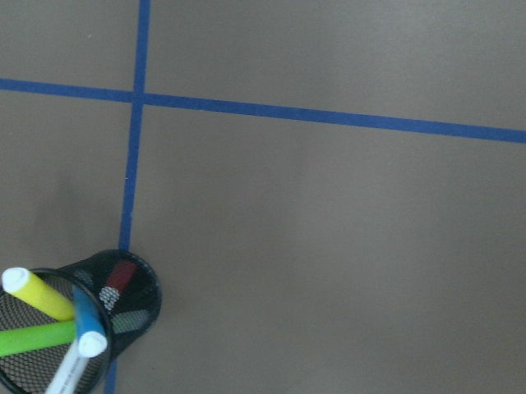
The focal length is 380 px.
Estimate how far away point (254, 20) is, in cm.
31.7
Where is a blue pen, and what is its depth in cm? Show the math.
Position in the image: (92, 340)
Edges: (76, 322), (98, 320)
Apparent span = √((98 - 76)² + (322 - 320)²) = 22 px
Real span ≈ 1.4 cm
Distance = focal length · real span / apparent span = 380 · 1.4 / 22 = 24.2 cm
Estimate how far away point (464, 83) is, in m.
0.301
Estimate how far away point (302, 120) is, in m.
0.316
